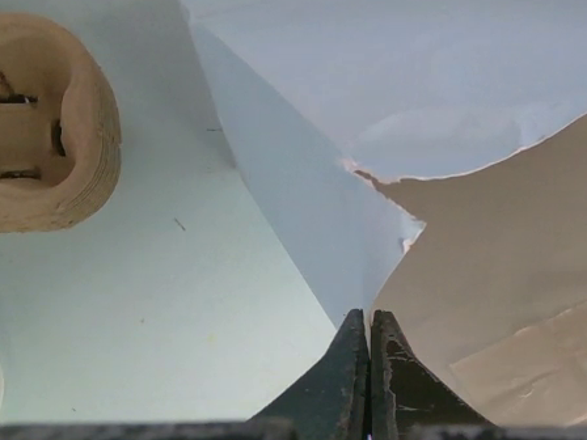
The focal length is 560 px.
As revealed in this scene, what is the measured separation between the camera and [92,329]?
0.36 meters

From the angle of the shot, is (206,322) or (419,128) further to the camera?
(206,322)

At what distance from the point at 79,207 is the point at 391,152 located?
24.2cm

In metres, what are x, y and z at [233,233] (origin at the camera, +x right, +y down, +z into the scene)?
(-0.037, 0.010, 0.376)

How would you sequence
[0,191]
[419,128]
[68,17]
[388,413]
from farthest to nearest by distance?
1. [68,17]
2. [0,191]
3. [419,128]
4. [388,413]

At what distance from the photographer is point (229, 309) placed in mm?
367

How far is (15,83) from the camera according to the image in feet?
1.11

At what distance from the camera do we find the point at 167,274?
0.37 m

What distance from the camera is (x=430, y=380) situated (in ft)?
0.30

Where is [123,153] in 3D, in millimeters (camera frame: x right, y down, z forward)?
(-106, -41, 382)

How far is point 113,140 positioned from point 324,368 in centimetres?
26.2

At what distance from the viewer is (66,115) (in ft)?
1.02

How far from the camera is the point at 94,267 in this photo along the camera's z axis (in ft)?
1.21

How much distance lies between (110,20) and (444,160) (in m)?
0.35

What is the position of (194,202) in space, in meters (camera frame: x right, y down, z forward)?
(-0.062, -0.011, 0.378)

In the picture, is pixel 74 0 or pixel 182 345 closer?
pixel 182 345

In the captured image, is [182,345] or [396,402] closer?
[396,402]

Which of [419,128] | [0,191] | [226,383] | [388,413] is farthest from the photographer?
[226,383]

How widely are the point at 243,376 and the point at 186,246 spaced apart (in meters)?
0.09

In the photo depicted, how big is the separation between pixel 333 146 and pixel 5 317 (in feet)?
1.01

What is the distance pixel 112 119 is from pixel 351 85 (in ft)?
0.72

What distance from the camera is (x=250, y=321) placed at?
36.6 cm

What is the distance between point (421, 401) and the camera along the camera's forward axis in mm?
82
